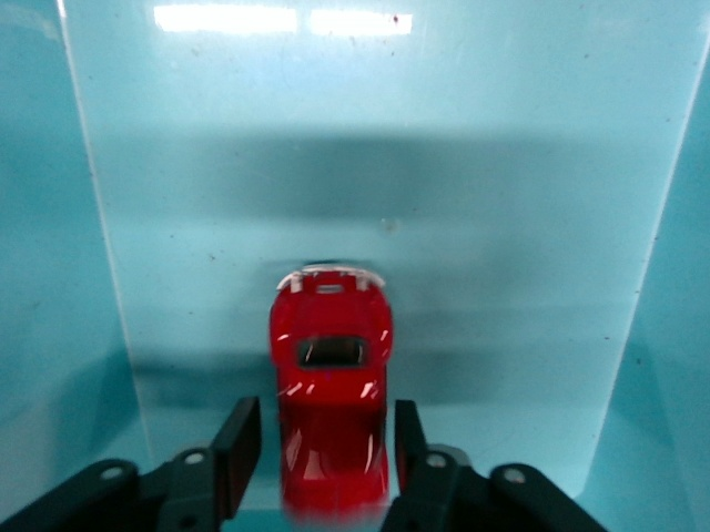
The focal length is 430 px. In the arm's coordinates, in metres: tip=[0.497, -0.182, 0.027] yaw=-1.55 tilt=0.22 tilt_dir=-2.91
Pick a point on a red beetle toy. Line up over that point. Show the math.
Red beetle toy: pixel (330, 377)
Where the gripper would land: (329, 423)
Gap right in the picture ≈ 0.002 m
Gap up in the picture ≈ 0.029 m
Picture right, in the arm's axes = (cos(yaw), sin(yaw)) = (cos(-1.55), sin(-1.55)) = (0.021, -1.000)
Picture up, in the arm's axes = (-sin(yaw), cos(yaw)) = (1.000, 0.021)
Move = gap right × picture right + gap up × picture up = 0.002 × (0.021, -1.000) + 0.029 × (1.000, 0.021) = (0.029, -0.001) m
New position = tip + move = (0.497, -0.182) + (0.029, -0.001) = (0.526, -0.183) m
Distance to move = √(0.029² + (-0.001)²) = 0.029 m
Lined up before moving (within 0.02 m)? 0.029 ≥ 0.02, so no
